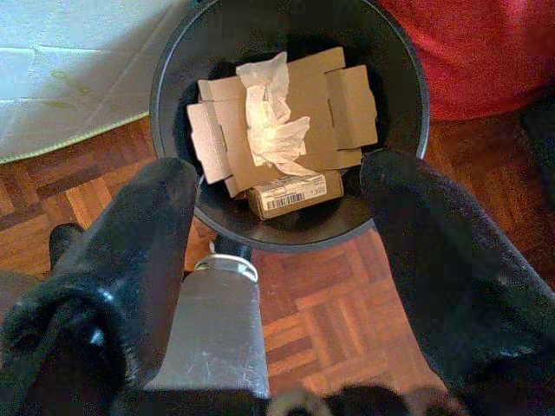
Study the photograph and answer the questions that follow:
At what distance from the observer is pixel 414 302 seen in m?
0.08

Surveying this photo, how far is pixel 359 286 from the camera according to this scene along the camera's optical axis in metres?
0.66

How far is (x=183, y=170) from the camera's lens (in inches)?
3.53

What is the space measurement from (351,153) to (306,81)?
4.61 inches

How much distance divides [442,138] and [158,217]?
70.0 centimetres

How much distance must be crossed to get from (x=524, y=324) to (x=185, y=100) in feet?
1.43

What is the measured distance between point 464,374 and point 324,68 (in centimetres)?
44.8

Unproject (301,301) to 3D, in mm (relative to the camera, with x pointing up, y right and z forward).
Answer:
(-185, 46, 667)

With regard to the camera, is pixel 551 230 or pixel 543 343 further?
pixel 551 230

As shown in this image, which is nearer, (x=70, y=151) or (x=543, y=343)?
(x=543, y=343)

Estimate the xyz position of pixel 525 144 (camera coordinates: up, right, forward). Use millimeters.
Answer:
(115, 475, 666)

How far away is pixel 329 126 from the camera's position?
48.6cm

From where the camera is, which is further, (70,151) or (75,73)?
(70,151)

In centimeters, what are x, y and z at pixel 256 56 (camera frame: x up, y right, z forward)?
(20.7, -3.0, 49.1)

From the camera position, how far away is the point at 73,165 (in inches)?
25.14

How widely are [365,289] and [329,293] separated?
0.07 metres

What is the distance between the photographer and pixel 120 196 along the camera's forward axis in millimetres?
69

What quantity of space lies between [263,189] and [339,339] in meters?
0.36

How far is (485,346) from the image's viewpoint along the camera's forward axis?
60 millimetres

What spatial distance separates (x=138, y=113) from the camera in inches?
24.27

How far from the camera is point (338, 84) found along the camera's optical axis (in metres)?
0.45

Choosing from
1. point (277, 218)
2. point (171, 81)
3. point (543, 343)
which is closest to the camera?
point (543, 343)

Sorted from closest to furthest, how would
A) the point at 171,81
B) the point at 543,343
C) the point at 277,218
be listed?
the point at 543,343
the point at 171,81
the point at 277,218
